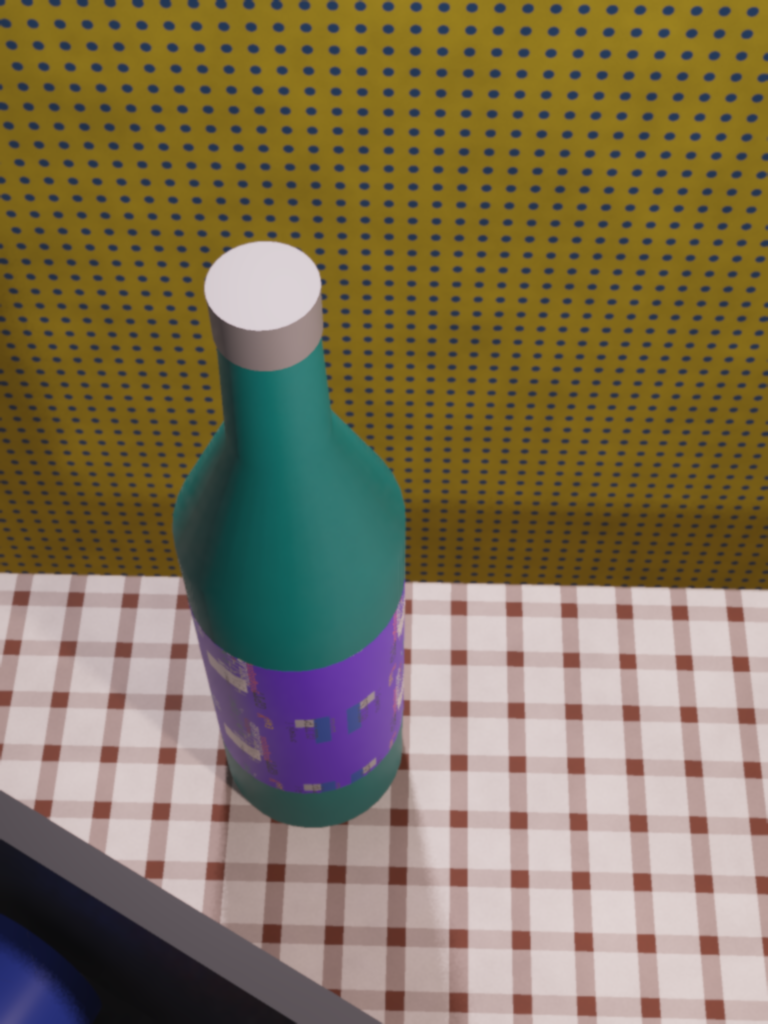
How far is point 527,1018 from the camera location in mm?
577

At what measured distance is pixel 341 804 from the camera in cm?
60.1

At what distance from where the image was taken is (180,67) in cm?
79.5

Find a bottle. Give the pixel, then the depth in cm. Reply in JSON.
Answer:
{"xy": [293, 558], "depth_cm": 44.7}

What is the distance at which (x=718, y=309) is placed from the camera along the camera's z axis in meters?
0.952

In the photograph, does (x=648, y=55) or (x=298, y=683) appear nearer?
(x=298, y=683)

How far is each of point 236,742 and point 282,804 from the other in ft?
0.152

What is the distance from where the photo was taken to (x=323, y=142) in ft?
2.750

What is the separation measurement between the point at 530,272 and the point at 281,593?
1.702 feet

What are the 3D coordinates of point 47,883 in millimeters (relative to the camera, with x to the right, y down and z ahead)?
(-104, 115, 458)

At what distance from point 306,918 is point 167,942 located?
182mm

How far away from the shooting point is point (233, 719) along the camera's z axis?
548 millimetres

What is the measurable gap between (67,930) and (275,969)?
12.4cm

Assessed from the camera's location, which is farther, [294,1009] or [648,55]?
[648,55]

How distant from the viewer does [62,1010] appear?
0.499 metres

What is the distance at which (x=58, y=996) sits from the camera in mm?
498

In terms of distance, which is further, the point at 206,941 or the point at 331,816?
the point at 331,816

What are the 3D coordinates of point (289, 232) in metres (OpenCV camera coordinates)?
(-0.058, -0.171, 0.902)
